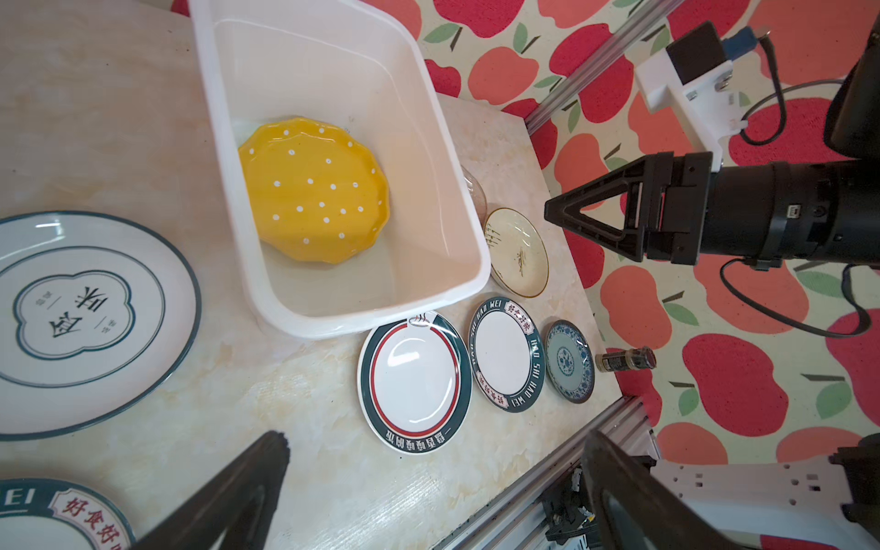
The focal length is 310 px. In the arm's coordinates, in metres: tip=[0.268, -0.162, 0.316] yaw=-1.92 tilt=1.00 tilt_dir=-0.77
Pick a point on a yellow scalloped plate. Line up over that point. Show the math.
Yellow scalloped plate: pixel (316, 180)
Going straight down, the gripper lands at: (278, 423)
Gap right in the picture ~ -0.005 m, ignoring height (the point only appears right of the landing spot because of the viewpoint)
Gap up in the picture ~ 0.283 m
Picture right, in the arm's axes = (cos(yaw), sin(yaw)) = (cos(-1.92), sin(-1.92)) = (-0.342, -0.940)
Picture up, in the arm's axes = (-sin(yaw), cos(yaw)) = (0.940, -0.342)
Move = gap right * picture right + gap up * picture up = -0.005 * (-0.342, -0.940) + 0.283 * (0.940, -0.342) = (0.268, -0.092) m
Goal = tip + move = (0.268, -0.162) + (0.268, -0.092) = (0.536, -0.254) m
Distance to move = sqrt(0.268**2 + (-0.092)**2) = 0.283 m
Lined up before moving (within 0.02 m)? 0.283 >= 0.02, so no
